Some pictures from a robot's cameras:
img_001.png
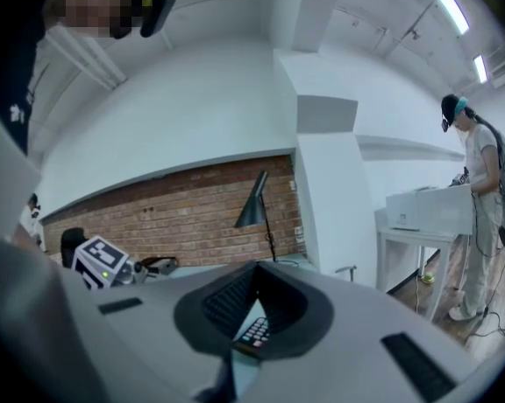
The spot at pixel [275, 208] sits 83 centimeters from the camera.
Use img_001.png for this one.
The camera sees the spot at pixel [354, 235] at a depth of 61 centimeters.
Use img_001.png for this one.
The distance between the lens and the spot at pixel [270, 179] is 84 centimeters.
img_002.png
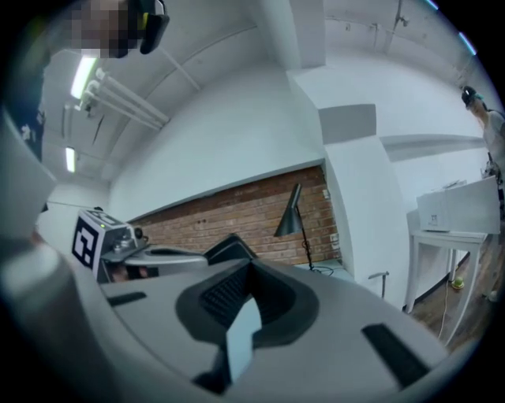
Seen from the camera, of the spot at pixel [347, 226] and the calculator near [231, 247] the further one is the spot at pixel [347, 226].
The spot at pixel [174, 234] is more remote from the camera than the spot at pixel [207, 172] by 24 centimeters.
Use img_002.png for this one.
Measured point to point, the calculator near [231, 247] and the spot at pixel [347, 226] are 66 centimeters apart.
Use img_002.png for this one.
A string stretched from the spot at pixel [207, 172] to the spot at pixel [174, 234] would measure 81 centimeters.
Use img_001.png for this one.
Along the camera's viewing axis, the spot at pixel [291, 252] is 80 centimeters out.
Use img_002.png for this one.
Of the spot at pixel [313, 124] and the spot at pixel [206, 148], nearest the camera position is the spot at pixel [313, 124].
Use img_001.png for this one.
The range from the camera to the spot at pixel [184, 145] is 73 centimeters.
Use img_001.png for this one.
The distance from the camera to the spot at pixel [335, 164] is 64 centimeters.
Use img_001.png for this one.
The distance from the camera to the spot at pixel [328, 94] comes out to 51 centimeters.
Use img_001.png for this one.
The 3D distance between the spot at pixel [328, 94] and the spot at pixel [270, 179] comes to 61 centimeters.
